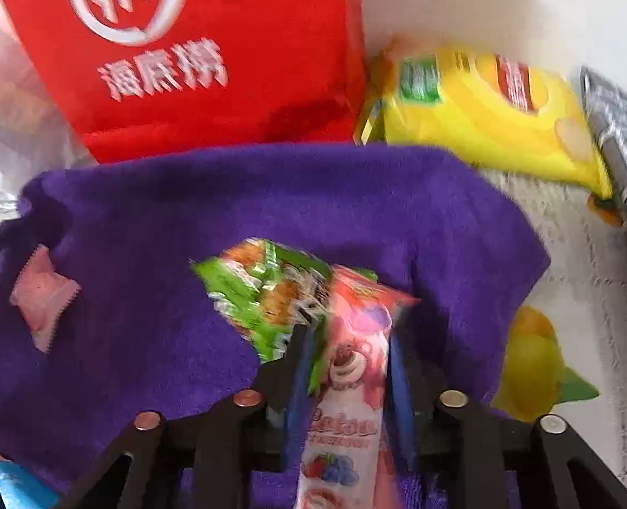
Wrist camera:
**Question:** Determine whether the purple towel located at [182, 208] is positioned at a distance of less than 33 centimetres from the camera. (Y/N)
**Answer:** Y.

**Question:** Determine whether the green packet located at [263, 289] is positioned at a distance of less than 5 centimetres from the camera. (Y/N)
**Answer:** N.

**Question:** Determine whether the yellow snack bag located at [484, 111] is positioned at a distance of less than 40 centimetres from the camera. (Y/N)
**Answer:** Y.

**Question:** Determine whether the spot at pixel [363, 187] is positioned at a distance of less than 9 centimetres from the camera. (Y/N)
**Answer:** N.

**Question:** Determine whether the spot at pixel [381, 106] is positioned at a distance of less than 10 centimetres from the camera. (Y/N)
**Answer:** N.

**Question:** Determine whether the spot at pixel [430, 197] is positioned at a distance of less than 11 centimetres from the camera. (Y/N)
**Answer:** N.

